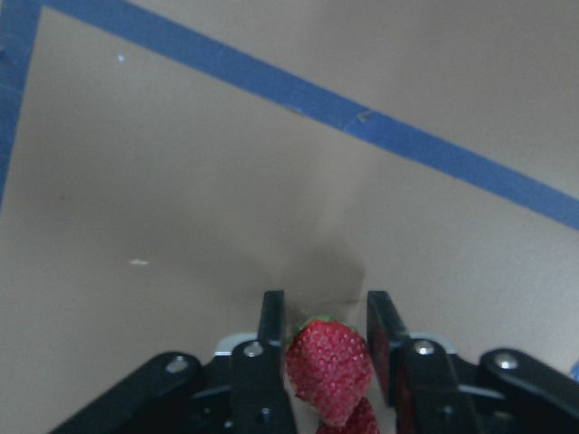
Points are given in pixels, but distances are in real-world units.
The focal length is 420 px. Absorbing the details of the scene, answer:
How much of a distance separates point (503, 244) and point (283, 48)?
0.337 ft

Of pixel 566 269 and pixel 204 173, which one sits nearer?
pixel 204 173

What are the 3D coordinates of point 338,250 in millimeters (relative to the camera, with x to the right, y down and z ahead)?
(15, 12, 149)

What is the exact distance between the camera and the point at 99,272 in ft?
0.481

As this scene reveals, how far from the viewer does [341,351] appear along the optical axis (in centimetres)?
14.0

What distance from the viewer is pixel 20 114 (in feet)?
0.408

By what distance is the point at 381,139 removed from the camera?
13.5cm

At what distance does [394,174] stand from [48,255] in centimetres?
11.9

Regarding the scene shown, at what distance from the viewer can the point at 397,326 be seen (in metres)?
0.128

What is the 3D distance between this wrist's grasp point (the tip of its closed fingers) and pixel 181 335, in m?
0.055

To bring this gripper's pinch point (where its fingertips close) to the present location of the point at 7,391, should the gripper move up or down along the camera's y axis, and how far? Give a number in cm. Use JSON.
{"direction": "down", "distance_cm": 3.0}

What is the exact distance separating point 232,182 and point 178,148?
2.0 centimetres

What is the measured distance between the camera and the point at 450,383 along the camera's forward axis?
95 millimetres

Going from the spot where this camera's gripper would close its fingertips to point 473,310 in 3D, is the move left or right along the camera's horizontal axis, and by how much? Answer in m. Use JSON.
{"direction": "right", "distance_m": 0.057}

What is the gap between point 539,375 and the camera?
99 mm

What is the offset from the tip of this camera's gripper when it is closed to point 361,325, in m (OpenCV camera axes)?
(0.013, 0.004, 0.003)

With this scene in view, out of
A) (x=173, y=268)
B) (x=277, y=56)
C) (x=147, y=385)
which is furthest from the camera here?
(x=173, y=268)

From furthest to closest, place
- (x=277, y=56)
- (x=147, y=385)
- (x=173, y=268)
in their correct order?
(x=173, y=268) → (x=277, y=56) → (x=147, y=385)

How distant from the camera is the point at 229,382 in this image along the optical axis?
0.328ft

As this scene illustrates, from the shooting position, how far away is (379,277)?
0.507ft

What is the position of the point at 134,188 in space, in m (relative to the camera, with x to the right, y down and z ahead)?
(-0.052, -0.009, 0.136)

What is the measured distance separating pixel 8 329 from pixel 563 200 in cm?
20.3

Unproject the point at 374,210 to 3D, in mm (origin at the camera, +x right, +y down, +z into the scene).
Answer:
(27, -2, 144)

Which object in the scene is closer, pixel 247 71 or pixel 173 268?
pixel 247 71

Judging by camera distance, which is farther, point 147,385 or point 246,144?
point 246,144

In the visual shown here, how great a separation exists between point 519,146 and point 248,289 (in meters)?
0.104

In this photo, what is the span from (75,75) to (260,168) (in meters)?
0.059
